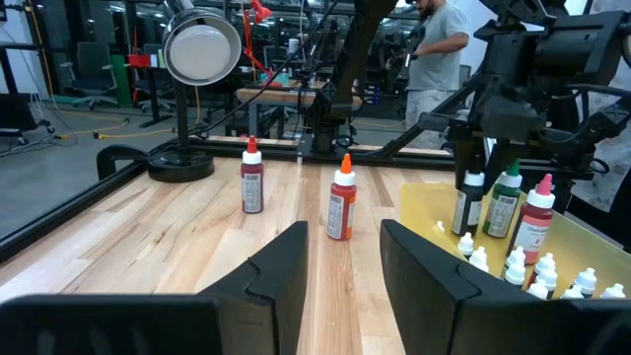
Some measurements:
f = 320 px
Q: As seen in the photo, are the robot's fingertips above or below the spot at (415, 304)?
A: above
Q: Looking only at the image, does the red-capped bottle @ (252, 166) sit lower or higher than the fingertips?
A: higher
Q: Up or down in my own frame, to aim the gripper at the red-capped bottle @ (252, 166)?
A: down
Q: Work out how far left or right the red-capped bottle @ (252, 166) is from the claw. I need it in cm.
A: left: 11.0 centimeters
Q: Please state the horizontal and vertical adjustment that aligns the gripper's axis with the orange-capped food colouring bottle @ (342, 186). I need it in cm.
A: right: 2.1 centimeters, down: 9.7 centimeters
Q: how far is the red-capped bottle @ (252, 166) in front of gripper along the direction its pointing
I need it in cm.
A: 36.2 centimeters
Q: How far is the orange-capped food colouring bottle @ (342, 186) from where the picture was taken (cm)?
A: 42.2 centimeters
